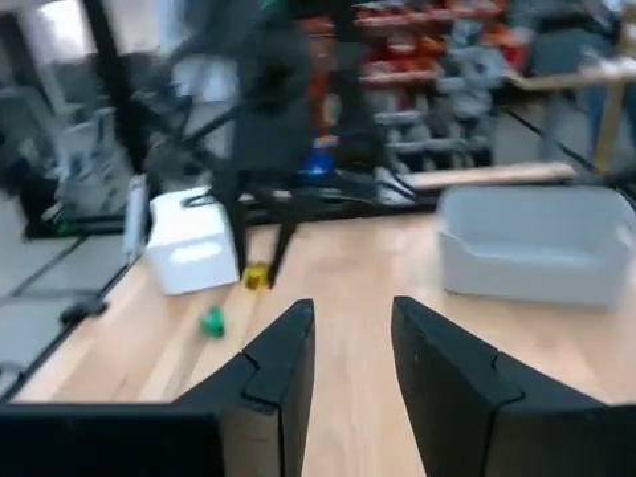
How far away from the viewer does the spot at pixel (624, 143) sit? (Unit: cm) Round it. 306 centimetres
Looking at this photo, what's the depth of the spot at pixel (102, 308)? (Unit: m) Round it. 0.56 metres
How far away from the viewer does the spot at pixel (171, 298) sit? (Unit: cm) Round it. 57 centimetres
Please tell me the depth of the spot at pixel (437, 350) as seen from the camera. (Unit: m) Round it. 0.08 metres
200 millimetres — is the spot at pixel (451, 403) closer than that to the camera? Yes
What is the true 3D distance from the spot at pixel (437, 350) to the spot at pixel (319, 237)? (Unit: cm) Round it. 60 centimetres
